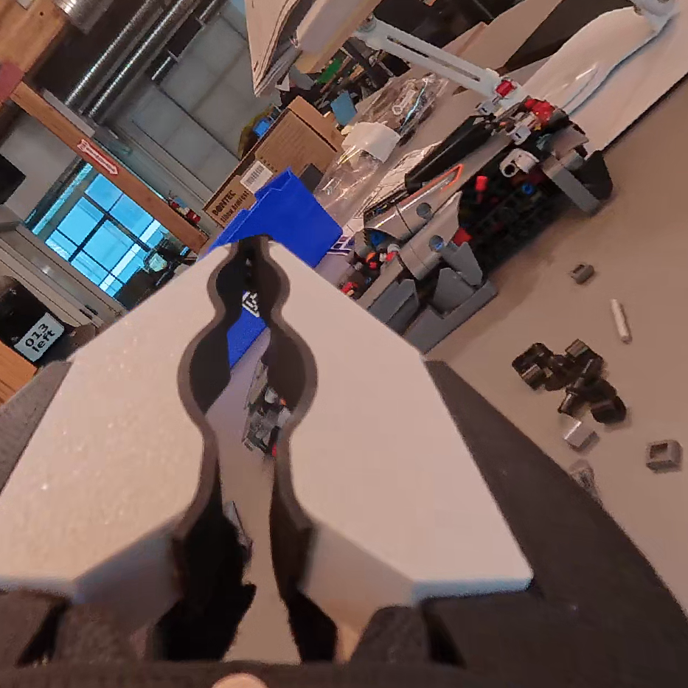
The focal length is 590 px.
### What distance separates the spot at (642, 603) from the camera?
The spot at (642, 603) has a depth from the camera of 70 mm.

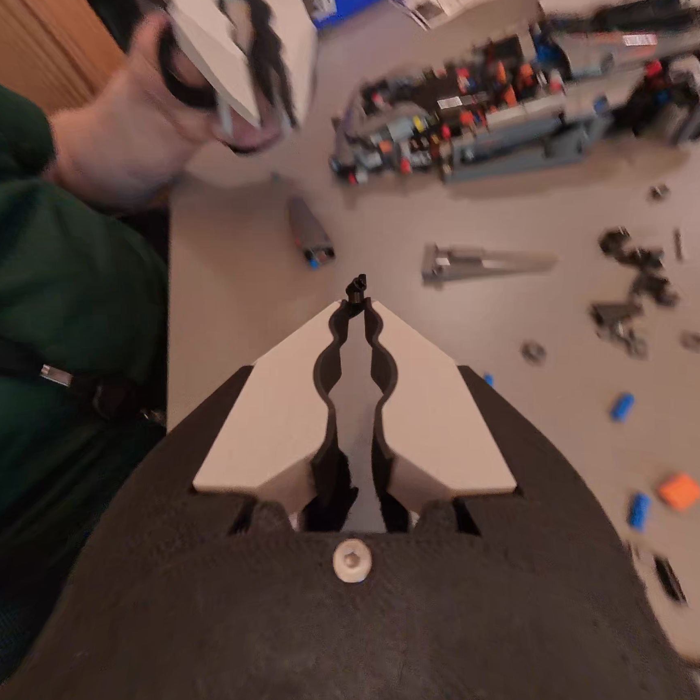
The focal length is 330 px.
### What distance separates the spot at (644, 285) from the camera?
The spot at (644, 285) has a depth from the camera of 186 mm.

